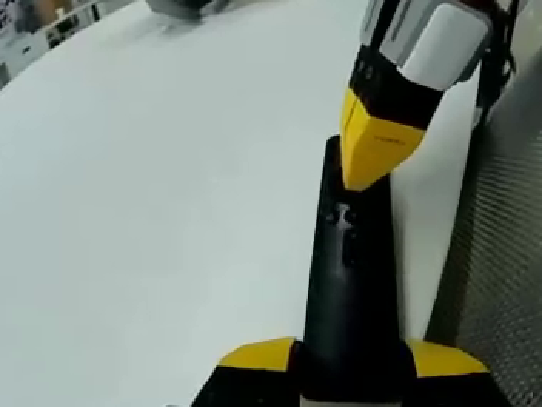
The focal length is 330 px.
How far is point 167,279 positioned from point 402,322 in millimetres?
122

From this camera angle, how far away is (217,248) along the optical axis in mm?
178

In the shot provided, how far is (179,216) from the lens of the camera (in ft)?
0.657

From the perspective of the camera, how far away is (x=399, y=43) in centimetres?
9.2

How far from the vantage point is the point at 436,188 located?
6.74 inches

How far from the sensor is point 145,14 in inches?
26.98

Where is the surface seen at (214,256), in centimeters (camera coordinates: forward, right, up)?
(17.5, -3.1, -2.9)

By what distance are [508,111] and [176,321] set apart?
0.751ft

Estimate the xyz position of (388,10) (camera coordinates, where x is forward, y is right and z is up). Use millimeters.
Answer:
(115, 46, 83)

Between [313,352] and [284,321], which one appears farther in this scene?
[284,321]

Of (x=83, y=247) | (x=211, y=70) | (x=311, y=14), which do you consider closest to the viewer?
(x=83, y=247)

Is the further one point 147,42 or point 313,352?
point 147,42

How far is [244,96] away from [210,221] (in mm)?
139

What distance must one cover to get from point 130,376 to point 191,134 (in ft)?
0.603

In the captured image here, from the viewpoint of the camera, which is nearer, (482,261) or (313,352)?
(313,352)

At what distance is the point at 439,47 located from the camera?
0.082 meters

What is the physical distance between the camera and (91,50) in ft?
1.885

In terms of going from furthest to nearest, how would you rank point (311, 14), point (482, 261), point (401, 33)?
1. point (311, 14)
2. point (482, 261)
3. point (401, 33)

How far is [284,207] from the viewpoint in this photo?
188 mm

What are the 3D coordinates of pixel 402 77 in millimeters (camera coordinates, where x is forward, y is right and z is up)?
(100, 44, 44)

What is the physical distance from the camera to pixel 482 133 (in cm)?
18.2

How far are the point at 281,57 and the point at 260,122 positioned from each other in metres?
0.123

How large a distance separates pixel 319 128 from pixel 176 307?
155mm
